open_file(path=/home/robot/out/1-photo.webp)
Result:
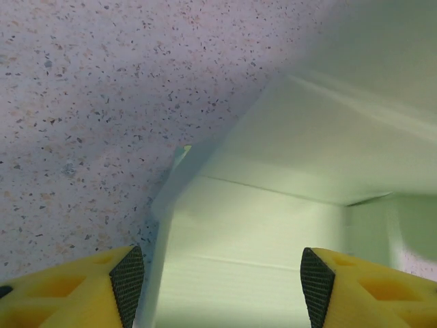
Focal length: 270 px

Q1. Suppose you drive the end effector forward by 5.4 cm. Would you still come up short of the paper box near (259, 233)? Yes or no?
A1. Yes

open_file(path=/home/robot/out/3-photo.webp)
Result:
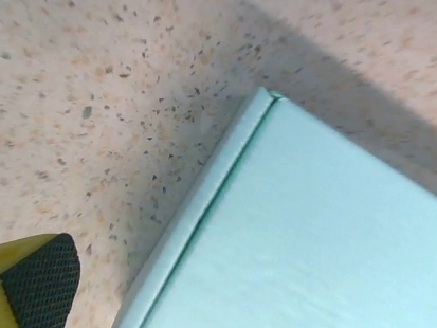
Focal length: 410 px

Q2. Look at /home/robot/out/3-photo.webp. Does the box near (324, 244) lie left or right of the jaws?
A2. Right

